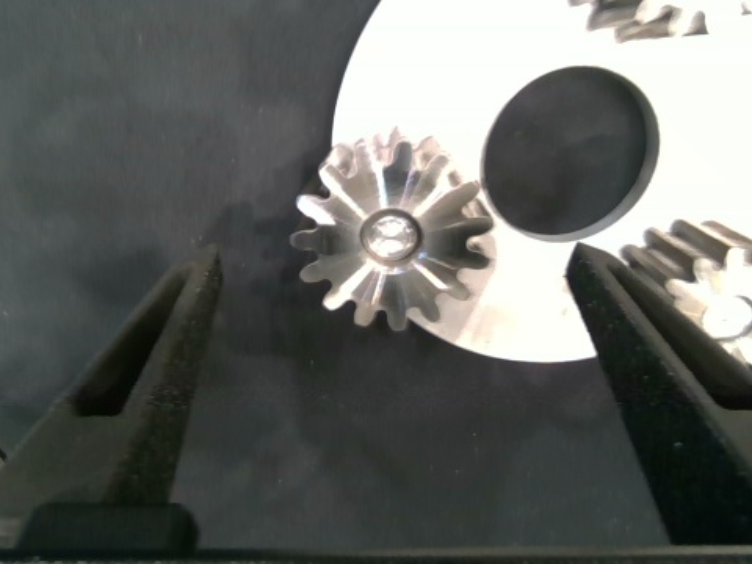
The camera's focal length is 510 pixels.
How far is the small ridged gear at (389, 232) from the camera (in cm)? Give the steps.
Actual size ≈ 4.6 cm
Opposite edges: (314, 251), (483, 209)
Apparent size = √((483 − 314)² + (251 − 209)²) = 174 px
Distance from the camera = focal length × actual size ÷ apparent size = 510 × 4.6 ÷ 174 = 13.5 cm
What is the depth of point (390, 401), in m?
0.198
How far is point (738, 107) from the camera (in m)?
0.139
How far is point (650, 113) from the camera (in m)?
0.143
